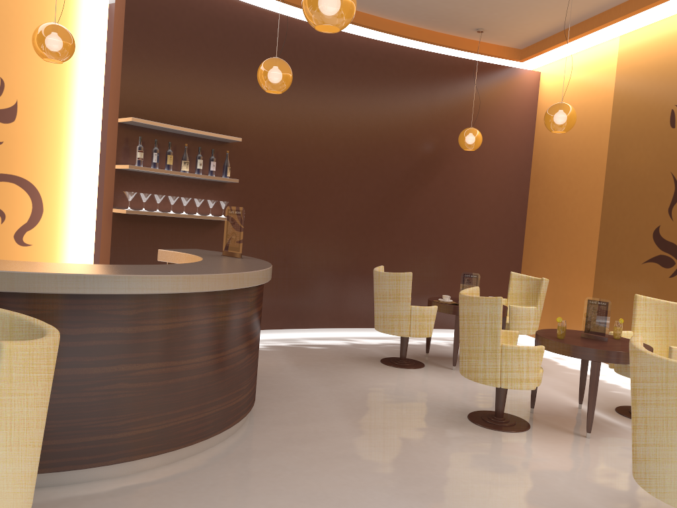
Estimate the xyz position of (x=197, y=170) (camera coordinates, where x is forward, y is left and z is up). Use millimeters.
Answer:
(6155, 1482, 878)

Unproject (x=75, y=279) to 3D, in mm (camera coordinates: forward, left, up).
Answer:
(2866, 1285, -124)

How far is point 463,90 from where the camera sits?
795 cm

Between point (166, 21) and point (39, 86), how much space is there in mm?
1394

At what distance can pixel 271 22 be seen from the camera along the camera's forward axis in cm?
672

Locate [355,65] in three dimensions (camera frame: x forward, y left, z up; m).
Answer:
(7.34, -0.21, 2.36)

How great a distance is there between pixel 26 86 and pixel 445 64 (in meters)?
5.04

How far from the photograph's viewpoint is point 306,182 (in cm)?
716

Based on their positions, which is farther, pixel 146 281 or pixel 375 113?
pixel 375 113

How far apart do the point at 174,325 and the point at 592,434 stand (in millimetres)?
3259

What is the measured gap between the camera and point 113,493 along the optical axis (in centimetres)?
296

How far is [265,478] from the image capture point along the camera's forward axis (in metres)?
3.27

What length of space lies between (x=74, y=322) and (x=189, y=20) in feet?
13.8

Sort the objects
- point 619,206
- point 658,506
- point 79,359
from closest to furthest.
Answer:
point 79,359
point 658,506
point 619,206

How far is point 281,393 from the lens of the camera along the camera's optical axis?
16.0ft

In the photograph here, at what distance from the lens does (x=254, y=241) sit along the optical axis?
6.84 meters

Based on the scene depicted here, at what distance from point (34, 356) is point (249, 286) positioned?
6.26 ft

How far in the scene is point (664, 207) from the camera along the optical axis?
6.03m

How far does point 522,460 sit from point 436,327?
4259 mm

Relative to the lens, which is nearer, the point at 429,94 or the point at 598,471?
the point at 598,471

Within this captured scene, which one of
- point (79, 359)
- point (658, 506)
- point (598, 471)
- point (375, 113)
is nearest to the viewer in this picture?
point (79, 359)

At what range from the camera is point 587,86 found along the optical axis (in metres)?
7.30
